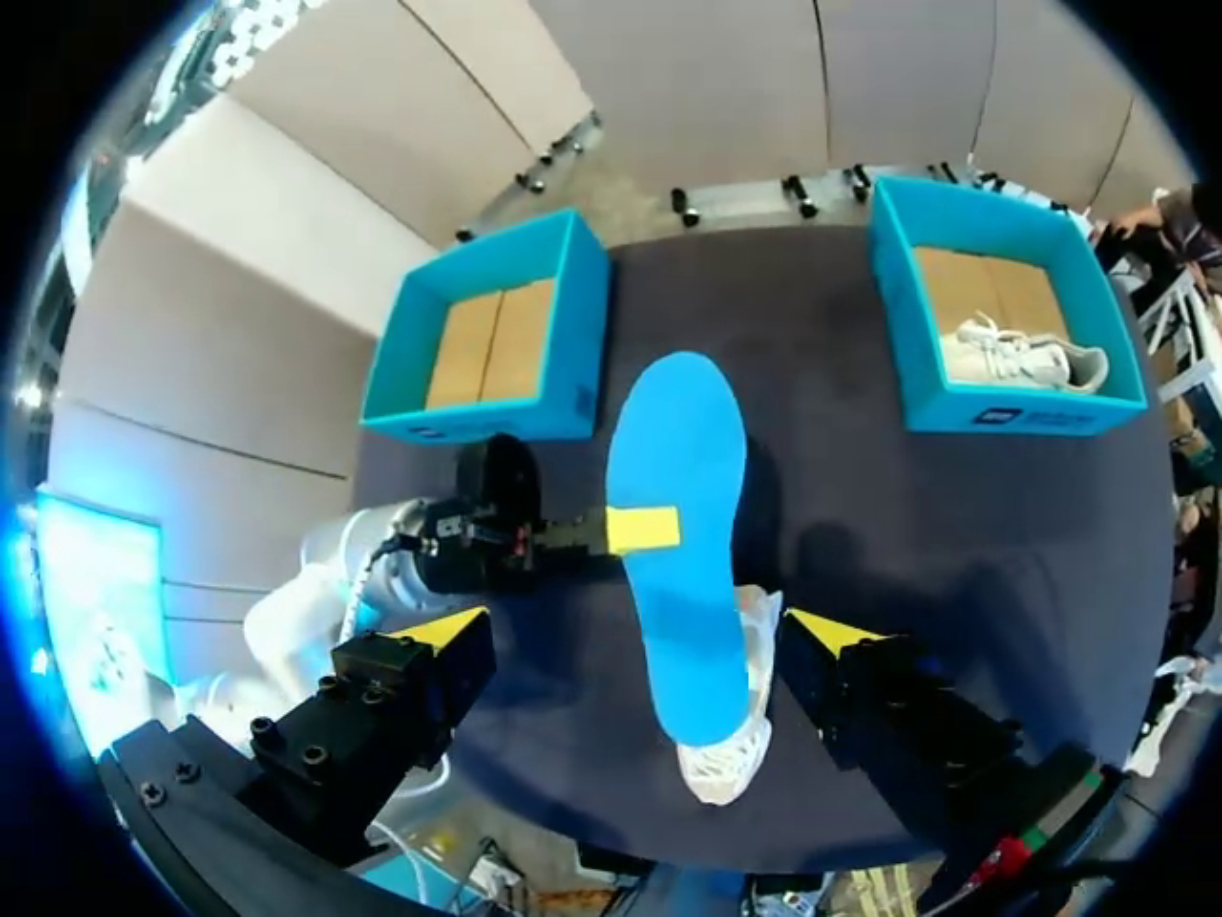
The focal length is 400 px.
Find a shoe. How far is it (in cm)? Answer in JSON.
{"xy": [737, 757], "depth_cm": 31.8}
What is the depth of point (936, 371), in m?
0.30
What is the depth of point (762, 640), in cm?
35.0
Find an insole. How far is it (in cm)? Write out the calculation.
Position in the image: (688, 553)
Edges: (612, 549), (732, 548)
Apparent span = √((732 − 612)² + (549 − 548)²) = 120 px
Real span ≈ 6.8 cm
Distance = focal length × real span / apparent span = 400 × 6.8 / 120 = 22.7 cm
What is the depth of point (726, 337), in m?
0.51
